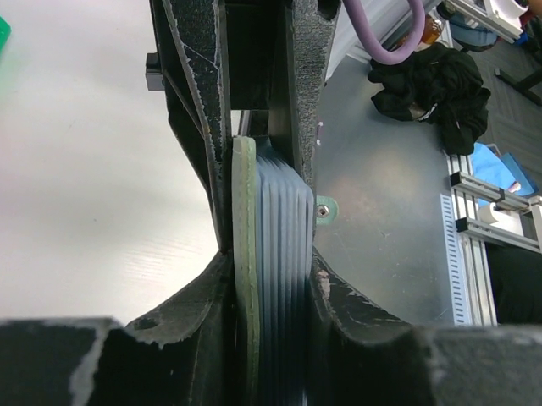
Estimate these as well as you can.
(1) depth of the surface at (356,247)
Give it in inches. Round it.
Solution: approximately 25 inches
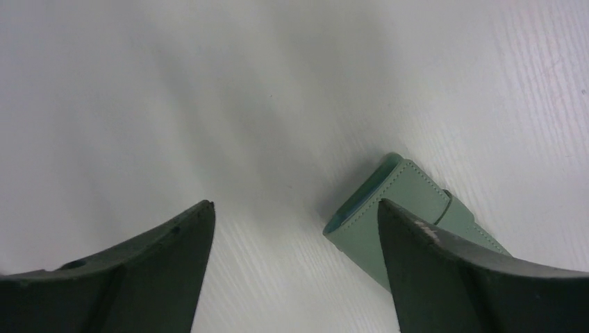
(2) depth of the surface at (575,250)
Give it in inches. Round it.
Solution: approximately 8 inches
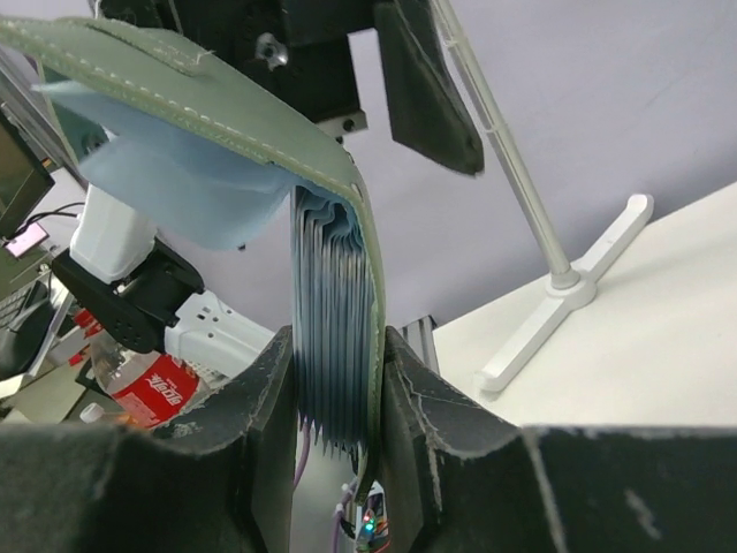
(3) depth of the surface at (458,269)
Give it in inches. Round it.
Solution: approximately 31 inches
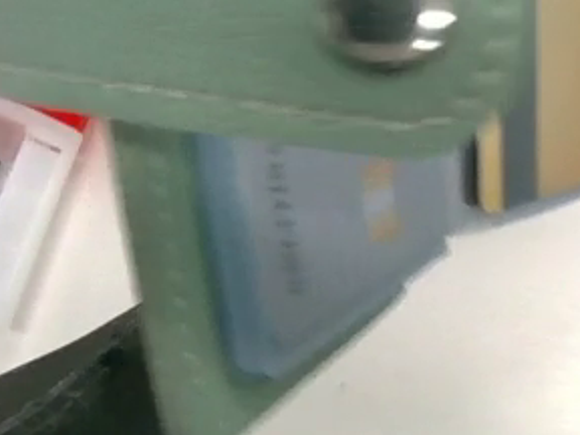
(4) depth of the surface at (323,325)
Give it in inches. Round it.
Solution: approximately 4 inches
